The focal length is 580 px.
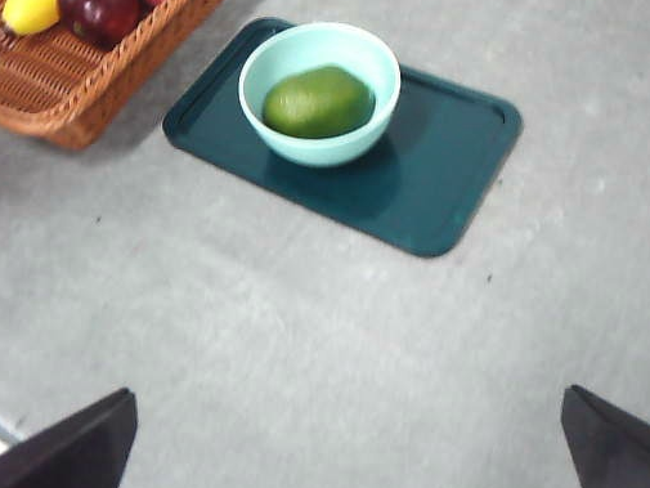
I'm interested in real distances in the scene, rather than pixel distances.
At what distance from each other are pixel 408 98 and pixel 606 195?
7.01 inches

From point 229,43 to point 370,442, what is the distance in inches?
14.85

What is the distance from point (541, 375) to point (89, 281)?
0.326 meters

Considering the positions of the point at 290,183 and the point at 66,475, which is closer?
the point at 66,475

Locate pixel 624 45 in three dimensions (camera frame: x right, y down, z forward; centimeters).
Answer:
(26.6, -17.6, 51.3)

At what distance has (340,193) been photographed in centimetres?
45.4

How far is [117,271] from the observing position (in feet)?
1.433

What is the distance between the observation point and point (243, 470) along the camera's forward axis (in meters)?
0.357

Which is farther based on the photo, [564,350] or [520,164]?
[520,164]

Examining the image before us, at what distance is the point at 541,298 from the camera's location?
15.72 inches

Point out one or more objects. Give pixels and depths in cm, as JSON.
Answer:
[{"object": "avocado", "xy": [319, 102], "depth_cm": 43.0}, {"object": "tray", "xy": [455, 166], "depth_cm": 45.8}, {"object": "dark purple fruit", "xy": [101, 3], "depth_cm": 49.4}, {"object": "teal bowl", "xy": [314, 49], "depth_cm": 47.1}, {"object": "grey table", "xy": [314, 385], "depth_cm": 38.1}]

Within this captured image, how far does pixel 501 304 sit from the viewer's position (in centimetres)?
39.9

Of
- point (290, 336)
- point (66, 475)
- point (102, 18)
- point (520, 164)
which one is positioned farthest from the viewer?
point (102, 18)

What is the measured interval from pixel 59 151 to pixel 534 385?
1.368 feet

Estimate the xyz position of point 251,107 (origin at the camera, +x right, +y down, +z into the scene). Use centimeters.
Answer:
(-5.4, -10.1, 43.8)

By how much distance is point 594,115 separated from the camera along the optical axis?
18.78 inches

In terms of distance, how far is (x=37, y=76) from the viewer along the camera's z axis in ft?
1.745

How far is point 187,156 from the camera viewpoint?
1.604 feet
